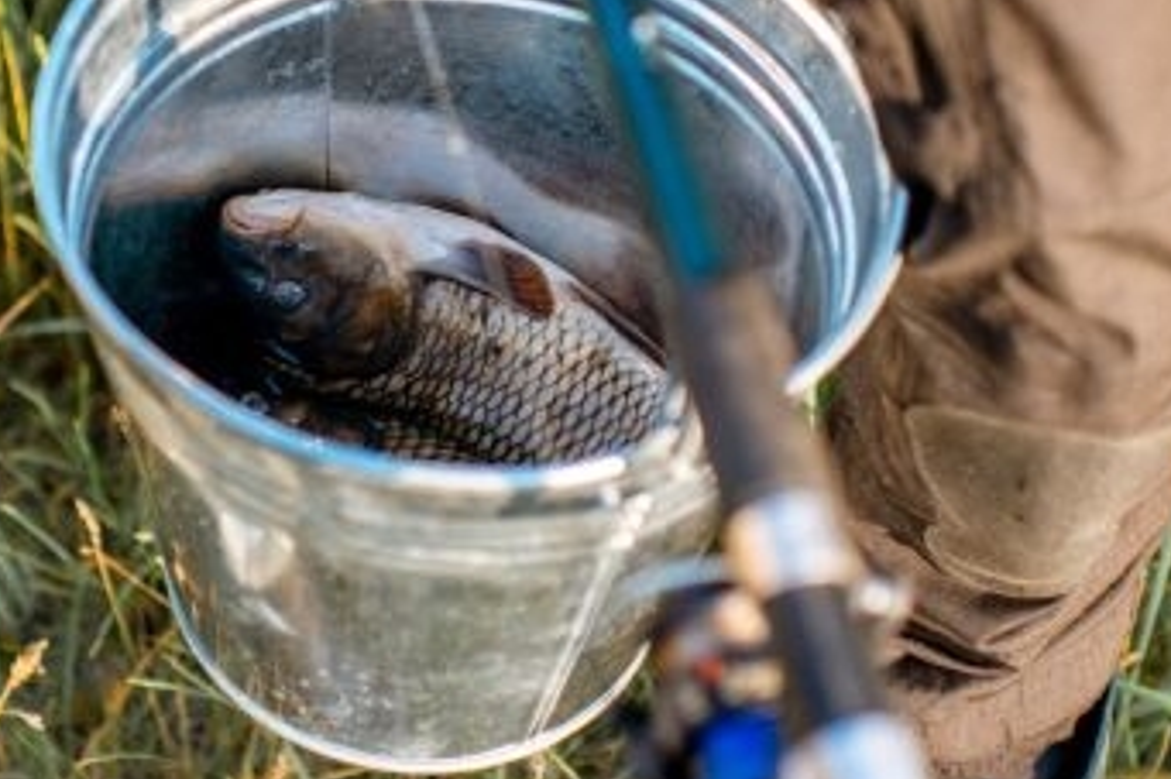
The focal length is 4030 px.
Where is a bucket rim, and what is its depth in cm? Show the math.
Pixel: (345, 458)
Opposite edges: (36, 80), (873, 314)
Apparent size = sqrt((873 - 36)^2 + (314 - 80)^2) = 869 px
Actual size: about 28.1 cm
Distance from the camera = focal length * actual size / apparent size = 4030 * 28.1 / 869 = 130.3 cm
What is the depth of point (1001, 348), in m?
1.293
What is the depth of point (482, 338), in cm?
159.5
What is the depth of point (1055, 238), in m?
1.240
